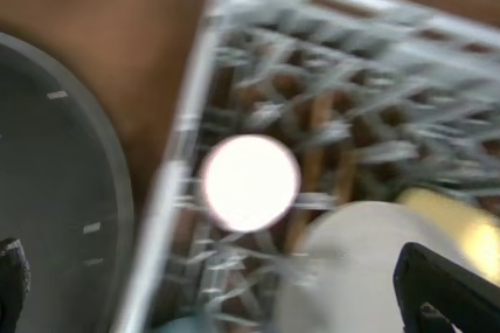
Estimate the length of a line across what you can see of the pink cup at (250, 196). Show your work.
Real span ≈ 6.3 cm
Opposite edges: (250, 134), (250, 231)
Span in the image = 231 - 134 = 97 px
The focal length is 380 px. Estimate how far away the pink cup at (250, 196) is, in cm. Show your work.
Depth = focal length · real span / span in the image = 380 · 6.3 / 97 = 24.7 cm
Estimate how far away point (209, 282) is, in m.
0.320
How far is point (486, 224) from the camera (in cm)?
32.1
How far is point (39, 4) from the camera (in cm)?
37.3
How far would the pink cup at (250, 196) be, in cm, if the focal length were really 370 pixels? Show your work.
Depth = focal length · real span / span in the image = 370 · 6.3 / 97 = 24.0 cm
